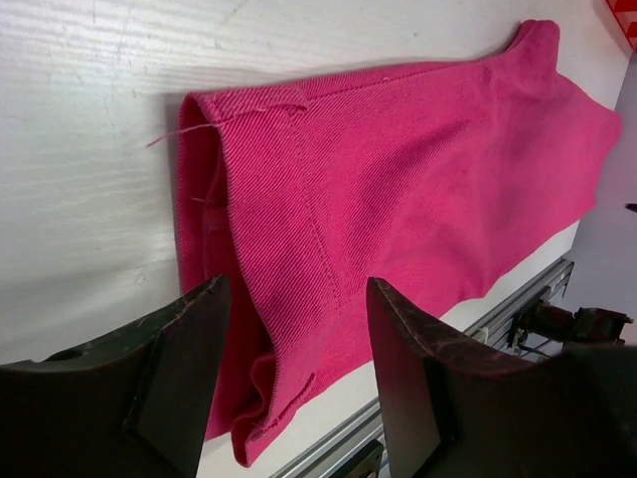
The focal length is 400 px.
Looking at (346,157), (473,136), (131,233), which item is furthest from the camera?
(473,136)

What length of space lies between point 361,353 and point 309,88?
19.2 centimetres

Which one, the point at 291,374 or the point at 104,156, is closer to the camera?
the point at 104,156

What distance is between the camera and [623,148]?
0.845 metres

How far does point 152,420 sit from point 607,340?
2.537 ft

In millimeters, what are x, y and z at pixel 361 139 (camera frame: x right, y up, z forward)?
(23, 54, 215)

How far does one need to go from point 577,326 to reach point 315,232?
0.696 m

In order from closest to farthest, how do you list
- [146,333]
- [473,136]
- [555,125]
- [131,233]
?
[146,333], [131,233], [473,136], [555,125]

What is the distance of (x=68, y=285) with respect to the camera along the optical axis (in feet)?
0.463

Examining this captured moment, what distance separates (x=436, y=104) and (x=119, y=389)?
0.848 ft

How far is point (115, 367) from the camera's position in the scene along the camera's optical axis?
0.213 ft

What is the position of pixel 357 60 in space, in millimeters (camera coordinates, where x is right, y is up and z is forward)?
(22, 98, 219)

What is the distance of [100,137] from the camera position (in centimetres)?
13.5

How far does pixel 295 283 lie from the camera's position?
0.177 metres

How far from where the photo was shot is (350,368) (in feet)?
0.949

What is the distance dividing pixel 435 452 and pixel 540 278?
806mm

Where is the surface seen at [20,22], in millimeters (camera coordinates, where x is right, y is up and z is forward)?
(-86, 62, 112)

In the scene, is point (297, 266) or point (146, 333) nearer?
point (146, 333)

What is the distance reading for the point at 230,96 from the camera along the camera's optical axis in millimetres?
147

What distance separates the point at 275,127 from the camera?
16.3 centimetres

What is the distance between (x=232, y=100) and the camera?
148 millimetres

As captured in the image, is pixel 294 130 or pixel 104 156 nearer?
pixel 104 156
